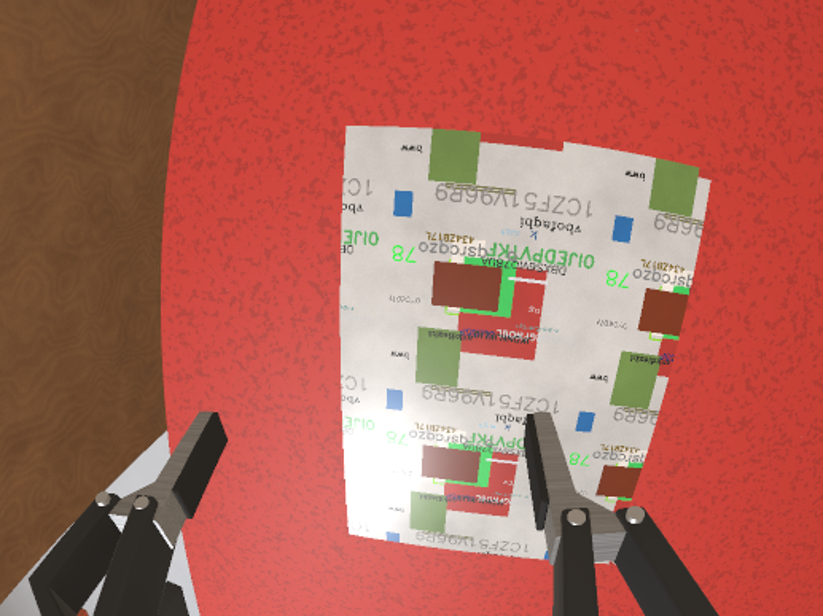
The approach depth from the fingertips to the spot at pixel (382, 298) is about 15.1 centimetres.
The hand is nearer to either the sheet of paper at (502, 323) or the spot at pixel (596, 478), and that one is the sheet of paper at (502, 323).
